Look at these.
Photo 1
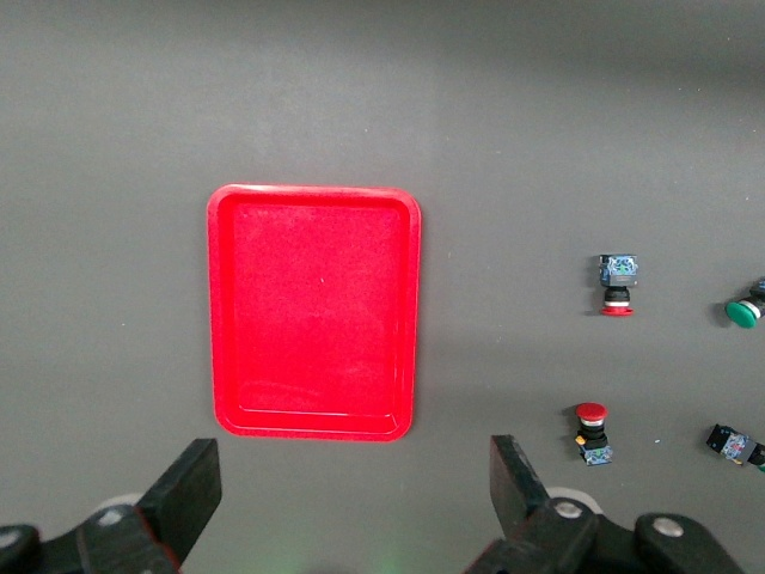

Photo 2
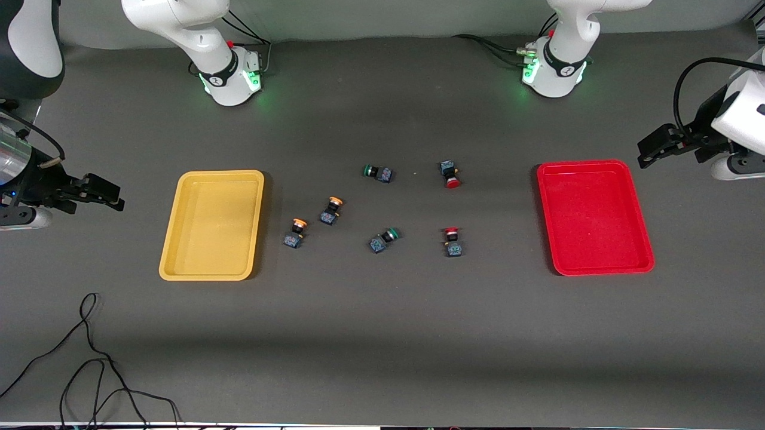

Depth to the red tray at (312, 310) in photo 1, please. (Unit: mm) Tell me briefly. 620 millimeters or so.
